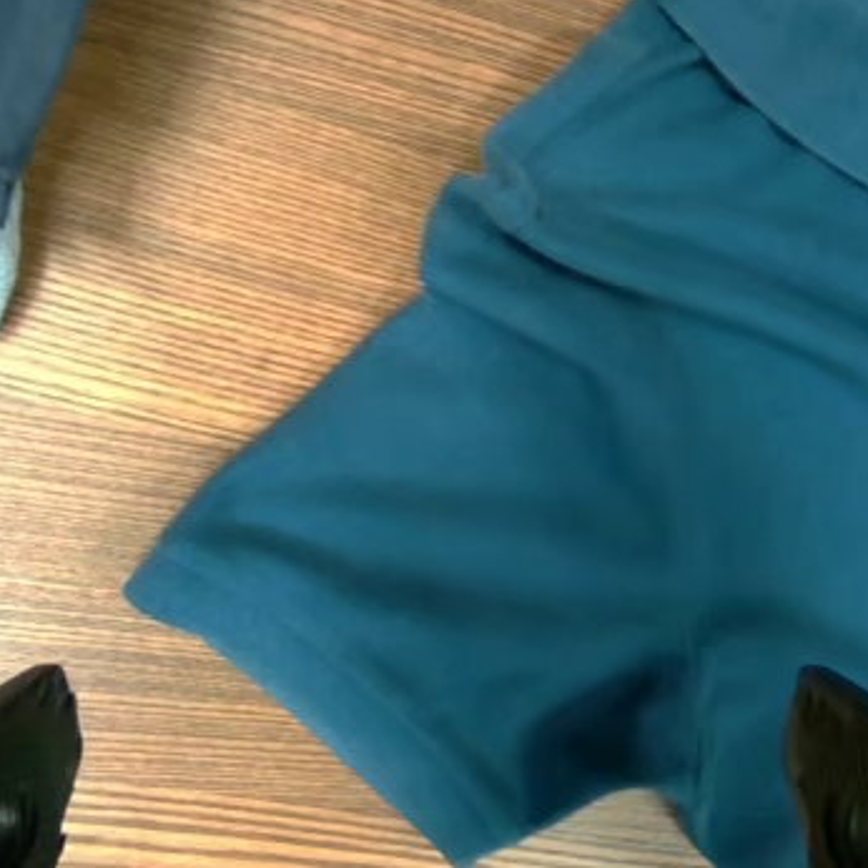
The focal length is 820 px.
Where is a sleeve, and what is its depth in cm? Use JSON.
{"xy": [412, 558], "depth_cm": 27.0}
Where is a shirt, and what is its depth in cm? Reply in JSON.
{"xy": [783, 415], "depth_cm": 29.2}
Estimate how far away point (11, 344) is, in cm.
23.1
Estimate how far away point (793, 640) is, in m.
0.314
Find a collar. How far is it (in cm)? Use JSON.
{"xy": [829, 38], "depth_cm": 26.7}
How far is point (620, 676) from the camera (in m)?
0.297
